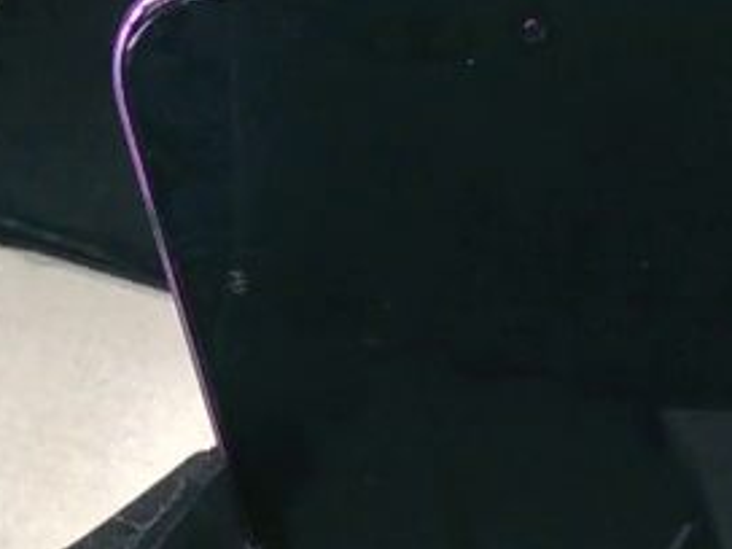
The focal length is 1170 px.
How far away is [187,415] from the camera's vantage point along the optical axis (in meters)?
0.293

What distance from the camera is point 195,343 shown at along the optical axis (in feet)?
0.445

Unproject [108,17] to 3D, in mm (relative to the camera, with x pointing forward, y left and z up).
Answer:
(287, 58, 59)

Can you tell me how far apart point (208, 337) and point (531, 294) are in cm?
3.7

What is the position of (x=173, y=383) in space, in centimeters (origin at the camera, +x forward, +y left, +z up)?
(29.4, 4.6, -2.7)

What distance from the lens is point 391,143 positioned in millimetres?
120

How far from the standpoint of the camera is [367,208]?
12.4cm

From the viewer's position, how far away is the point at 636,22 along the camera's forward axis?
11.0 cm

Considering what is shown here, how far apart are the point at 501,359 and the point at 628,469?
0.79 inches

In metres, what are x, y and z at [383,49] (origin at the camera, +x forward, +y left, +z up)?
(0.116, -0.002, 0.022)

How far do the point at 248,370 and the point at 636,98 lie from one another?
2.08 inches

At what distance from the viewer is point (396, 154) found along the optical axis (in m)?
0.120

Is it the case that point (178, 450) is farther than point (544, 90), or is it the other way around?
point (178, 450)

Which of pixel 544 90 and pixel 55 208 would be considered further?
pixel 55 208

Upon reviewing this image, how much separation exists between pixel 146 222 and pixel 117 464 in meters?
0.063

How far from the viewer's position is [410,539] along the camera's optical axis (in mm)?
139

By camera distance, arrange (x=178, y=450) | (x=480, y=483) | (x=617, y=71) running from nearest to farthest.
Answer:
(x=617, y=71) < (x=480, y=483) < (x=178, y=450)

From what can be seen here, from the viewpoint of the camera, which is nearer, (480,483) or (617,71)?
(617,71)

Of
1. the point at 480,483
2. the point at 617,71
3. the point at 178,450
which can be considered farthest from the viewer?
the point at 178,450

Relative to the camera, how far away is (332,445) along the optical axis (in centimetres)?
13.6

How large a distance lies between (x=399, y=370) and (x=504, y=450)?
0.015 m

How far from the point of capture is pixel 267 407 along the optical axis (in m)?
0.136

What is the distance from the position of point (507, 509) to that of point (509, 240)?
0.034 m
